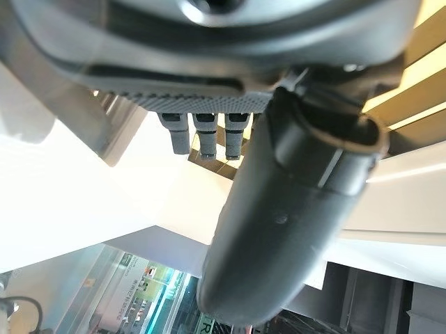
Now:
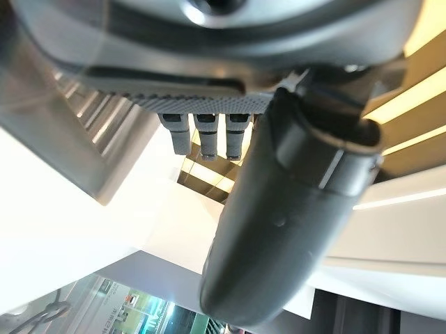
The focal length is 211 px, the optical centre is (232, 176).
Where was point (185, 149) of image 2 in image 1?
on the gripper
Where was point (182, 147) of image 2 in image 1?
on the gripper
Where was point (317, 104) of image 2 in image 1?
on the gripper
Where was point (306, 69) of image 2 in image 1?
on the gripper
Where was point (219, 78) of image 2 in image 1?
on the gripper
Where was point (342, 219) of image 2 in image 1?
on the gripper
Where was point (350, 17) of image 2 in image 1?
on the gripper
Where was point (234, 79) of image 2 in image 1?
on the gripper
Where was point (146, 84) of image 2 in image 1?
on the gripper
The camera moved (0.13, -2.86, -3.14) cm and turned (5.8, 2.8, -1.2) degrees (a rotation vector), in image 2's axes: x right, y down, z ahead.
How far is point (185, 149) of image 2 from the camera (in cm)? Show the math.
Match in image 1: it moves with the camera, so can't triangulate
Depth ≈ 15.4 cm
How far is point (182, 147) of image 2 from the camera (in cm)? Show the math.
Match in image 1: it moves with the camera, so can't triangulate
Depth ≈ 15.0 cm
